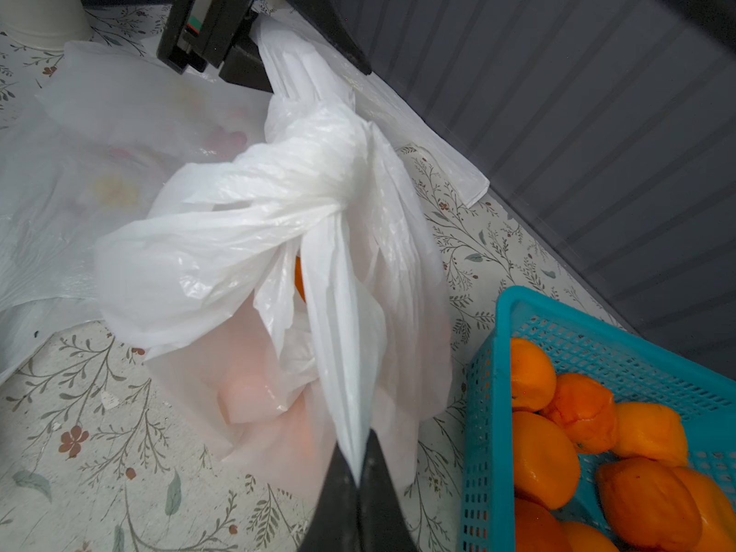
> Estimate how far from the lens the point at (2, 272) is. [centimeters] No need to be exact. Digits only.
26
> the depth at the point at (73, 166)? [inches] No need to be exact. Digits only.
13
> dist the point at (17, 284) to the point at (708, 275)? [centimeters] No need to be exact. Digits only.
77
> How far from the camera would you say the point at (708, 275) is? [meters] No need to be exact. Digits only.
0.42
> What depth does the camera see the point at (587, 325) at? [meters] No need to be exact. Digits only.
0.30
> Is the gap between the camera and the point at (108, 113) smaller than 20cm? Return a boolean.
False
